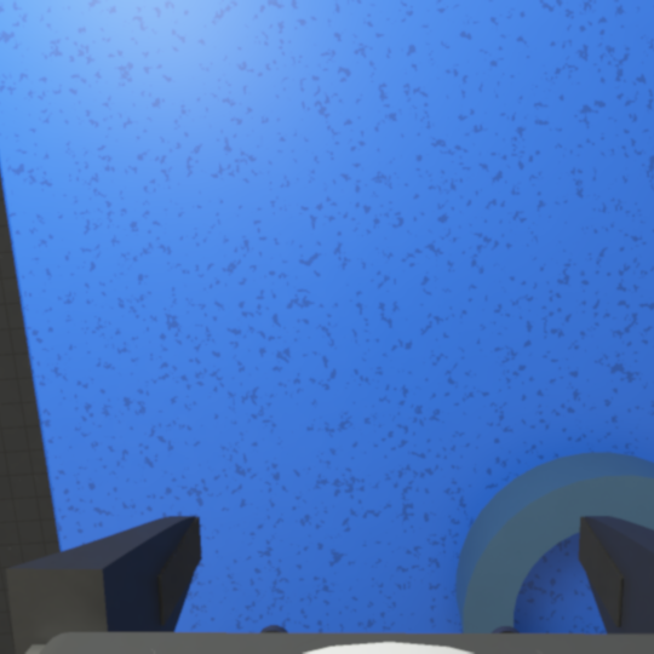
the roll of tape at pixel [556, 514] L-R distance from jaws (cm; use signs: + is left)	-6.1
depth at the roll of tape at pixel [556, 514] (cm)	22.6
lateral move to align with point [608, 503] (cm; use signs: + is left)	-8.0
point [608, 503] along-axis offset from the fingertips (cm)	8.1
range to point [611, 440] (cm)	24.7
